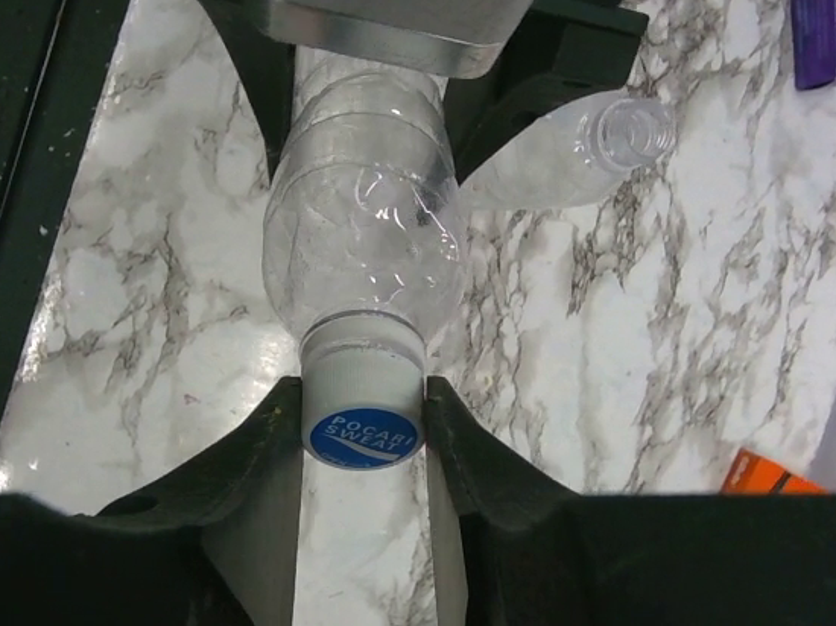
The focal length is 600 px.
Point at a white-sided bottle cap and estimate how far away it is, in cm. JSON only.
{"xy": [362, 362], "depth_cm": 13.4}
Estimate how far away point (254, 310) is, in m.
0.420
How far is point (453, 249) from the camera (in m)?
0.164
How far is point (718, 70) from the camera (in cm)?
50.8
